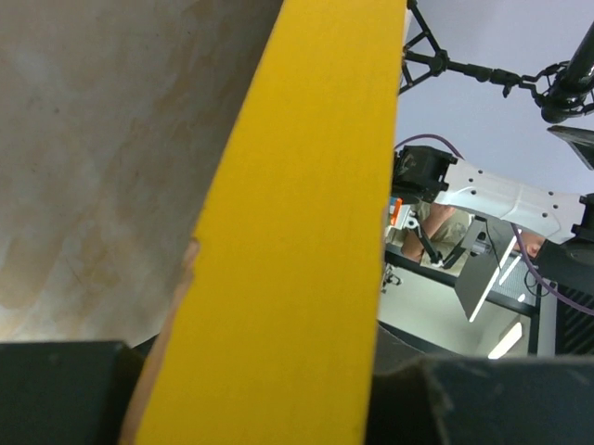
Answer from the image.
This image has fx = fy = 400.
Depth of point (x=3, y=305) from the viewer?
Around 14.7 cm
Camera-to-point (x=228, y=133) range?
Around 25.4 cm
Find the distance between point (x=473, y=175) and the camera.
Around 62.5 cm
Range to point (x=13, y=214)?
Around 13.7 cm
